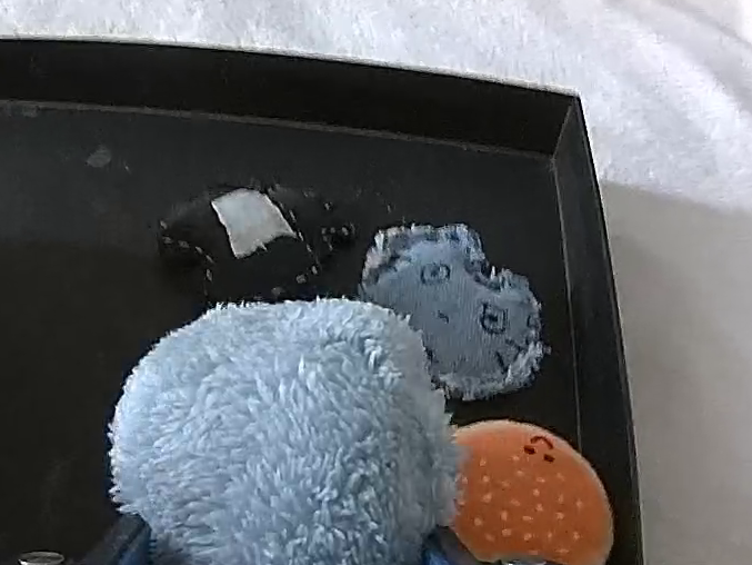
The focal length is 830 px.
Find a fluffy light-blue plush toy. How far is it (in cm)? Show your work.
Location: (286, 469)
Endpoints: (149, 529), (443, 524)
Apparent span = √((443 - 149)² + (529 - 524)²) = 294 px
True span ≈ 4.4 cm
Depth = focal length · true span / apparent span = 830 · 4.4 / 294 = 12.4 cm
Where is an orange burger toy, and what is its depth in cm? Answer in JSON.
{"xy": [535, 503], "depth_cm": 19.0}
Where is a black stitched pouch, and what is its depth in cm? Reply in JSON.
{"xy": [252, 241], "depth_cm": 25.3}
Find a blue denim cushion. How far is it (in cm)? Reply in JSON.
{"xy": [469, 314], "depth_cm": 23.7}
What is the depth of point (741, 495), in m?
0.22
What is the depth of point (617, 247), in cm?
28.7
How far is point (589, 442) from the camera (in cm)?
22.2
